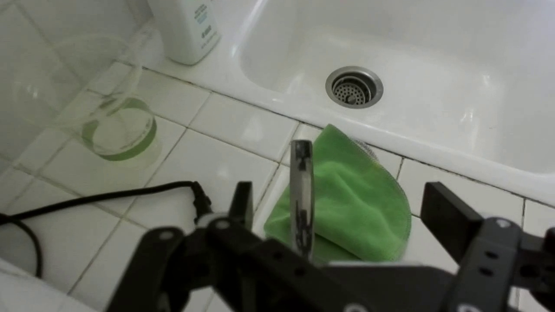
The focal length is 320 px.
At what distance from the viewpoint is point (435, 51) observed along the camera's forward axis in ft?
2.105

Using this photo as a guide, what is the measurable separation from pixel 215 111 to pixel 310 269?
302 millimetres

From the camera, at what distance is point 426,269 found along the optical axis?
3.70 inches

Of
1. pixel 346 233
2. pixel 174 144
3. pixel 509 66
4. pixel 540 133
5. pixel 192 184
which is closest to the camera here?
pixel 346 233

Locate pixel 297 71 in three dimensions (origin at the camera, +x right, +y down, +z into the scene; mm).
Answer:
(39, -175, 655)

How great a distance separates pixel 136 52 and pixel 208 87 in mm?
116

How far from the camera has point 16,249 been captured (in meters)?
0.291

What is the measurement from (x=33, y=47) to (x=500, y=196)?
471mm

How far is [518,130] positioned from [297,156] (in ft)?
1.733

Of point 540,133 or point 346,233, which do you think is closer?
point 346,233

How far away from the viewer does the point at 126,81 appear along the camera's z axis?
0.391m

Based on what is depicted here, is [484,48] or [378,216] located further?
[484,48]

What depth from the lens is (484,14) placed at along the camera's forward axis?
0.557 meters

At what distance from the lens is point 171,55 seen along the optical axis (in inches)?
15.49

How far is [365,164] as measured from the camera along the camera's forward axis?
1.016 ft

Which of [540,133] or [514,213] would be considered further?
[540,133]

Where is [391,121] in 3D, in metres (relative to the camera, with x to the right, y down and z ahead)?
(0.211, -0.065, 0.594)

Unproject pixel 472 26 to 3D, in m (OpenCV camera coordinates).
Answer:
(0.353, -0.236, 0.579)

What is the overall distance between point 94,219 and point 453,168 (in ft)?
1.153

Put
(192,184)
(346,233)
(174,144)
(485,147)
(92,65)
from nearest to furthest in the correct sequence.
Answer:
(346,233) < (192,184) < (174,144) < (92,65) < (485,147)

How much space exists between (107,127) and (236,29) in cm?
24.4

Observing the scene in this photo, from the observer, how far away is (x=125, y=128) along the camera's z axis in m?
0.271

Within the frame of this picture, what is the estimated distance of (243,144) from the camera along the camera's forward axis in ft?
1.116
